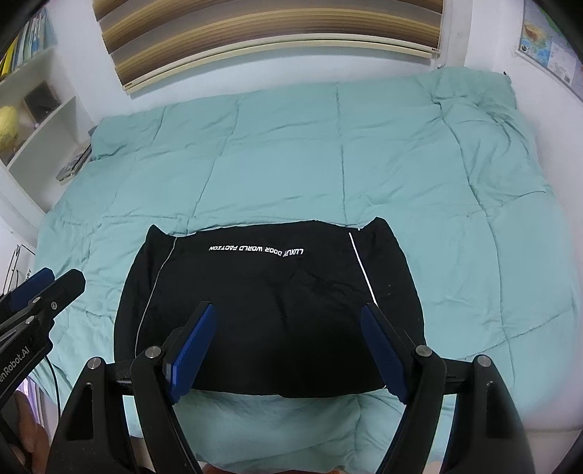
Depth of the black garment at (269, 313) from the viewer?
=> 35.5 cm
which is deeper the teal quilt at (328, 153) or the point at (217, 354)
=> the teal quilt at (328, 153)
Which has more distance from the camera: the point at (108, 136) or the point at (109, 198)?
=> the point at (108, 136)
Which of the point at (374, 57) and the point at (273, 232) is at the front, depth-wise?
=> the point at (273, 232)
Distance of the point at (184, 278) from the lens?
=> 38.8 cm
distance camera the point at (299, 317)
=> 34.8 cm
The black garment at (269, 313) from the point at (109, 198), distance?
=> 69.7 cm
